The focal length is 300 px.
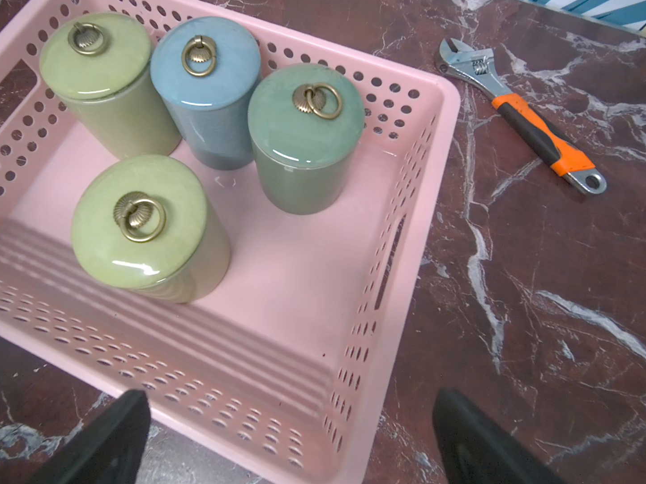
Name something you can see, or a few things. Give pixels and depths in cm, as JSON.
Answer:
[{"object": "pink basket", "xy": [240, 341], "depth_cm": 23.6}, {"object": "orange-handled wrench", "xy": [528, 116], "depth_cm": 31.3}]

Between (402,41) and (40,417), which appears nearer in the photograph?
(40,417)

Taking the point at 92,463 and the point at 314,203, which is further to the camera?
the point at 314,203

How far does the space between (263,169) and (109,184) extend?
10.2cm

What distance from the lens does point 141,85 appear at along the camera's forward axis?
0.20 meters

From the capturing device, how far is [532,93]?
34.1 centimetres

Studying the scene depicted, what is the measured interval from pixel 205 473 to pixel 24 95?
0.38 metres

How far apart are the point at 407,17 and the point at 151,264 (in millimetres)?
378

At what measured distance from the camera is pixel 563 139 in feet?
1.02

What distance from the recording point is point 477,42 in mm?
355

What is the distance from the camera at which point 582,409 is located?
0.834ft

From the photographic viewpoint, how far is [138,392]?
0.09 metres

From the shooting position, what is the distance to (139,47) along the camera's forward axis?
20.0 cm

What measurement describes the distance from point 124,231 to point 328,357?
167 mm

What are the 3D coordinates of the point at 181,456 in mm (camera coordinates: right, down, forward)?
(-103, 144, 212)

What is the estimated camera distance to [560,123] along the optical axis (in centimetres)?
33.2

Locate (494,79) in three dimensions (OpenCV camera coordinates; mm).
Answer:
(175, -157, 329)

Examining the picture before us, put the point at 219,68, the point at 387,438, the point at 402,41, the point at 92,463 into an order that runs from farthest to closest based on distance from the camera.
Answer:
the point at 402,41
the point at 387,438
the point at 219,68
the point at 92,463
